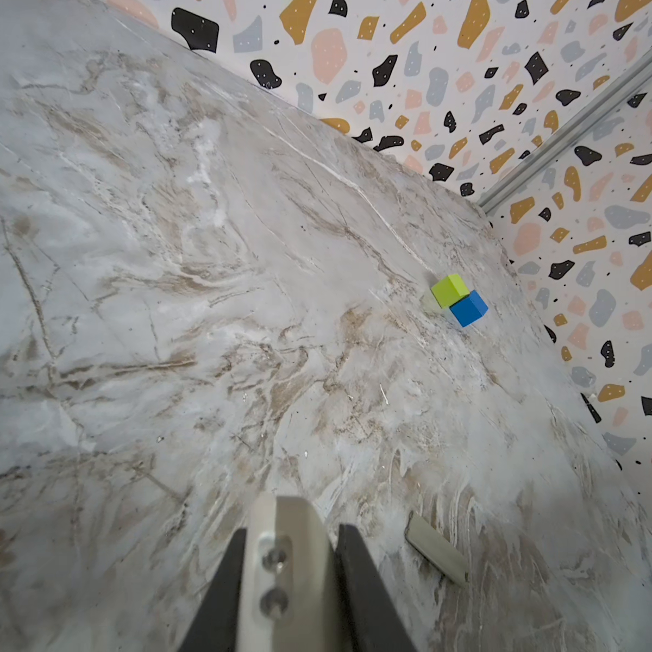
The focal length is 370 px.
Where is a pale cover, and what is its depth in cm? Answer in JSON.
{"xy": [436, 547], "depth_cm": 28.7}
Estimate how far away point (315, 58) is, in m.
0.502
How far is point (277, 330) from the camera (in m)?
0.302
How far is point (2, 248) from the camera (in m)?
0.213
